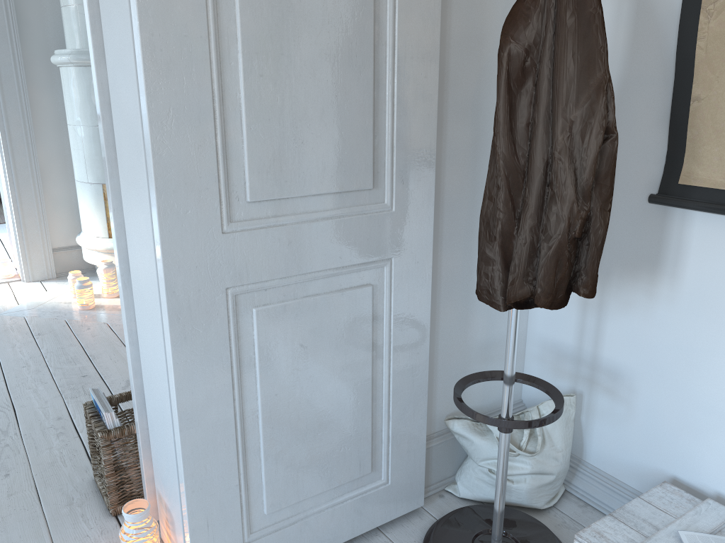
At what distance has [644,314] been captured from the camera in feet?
5.35

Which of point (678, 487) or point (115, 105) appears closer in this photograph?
point (115, 105)

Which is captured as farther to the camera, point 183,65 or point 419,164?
point 419,164

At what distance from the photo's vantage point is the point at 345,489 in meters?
1.60

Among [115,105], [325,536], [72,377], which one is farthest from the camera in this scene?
[72,377]

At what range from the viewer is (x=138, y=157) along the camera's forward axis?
1.23 m

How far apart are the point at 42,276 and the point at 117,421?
2.58m

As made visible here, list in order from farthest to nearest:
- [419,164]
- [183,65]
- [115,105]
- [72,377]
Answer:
1. [72,377]
2. [419,164]
3. [115,105]
4. [183,65]

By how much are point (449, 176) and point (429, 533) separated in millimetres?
943

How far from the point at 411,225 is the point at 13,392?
1.88 metres

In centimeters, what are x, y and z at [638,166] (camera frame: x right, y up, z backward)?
(69, 29, -157)

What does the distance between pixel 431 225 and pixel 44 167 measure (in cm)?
315

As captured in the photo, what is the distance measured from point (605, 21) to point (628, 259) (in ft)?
1.99

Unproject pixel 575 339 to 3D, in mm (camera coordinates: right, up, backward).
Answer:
(621, -166, -1832)

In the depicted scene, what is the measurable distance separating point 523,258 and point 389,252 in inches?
14.0

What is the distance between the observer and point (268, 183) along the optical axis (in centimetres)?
126

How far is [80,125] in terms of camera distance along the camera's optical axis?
347 centimetres

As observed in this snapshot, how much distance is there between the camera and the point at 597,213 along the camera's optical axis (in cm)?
119

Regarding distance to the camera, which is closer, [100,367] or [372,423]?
[372,423]

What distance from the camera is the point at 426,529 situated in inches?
67.6

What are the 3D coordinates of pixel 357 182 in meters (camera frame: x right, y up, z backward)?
(-0.01, 0.22, -1.38)

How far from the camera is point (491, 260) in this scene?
1.31 m

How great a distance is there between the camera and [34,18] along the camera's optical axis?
11.8 feet
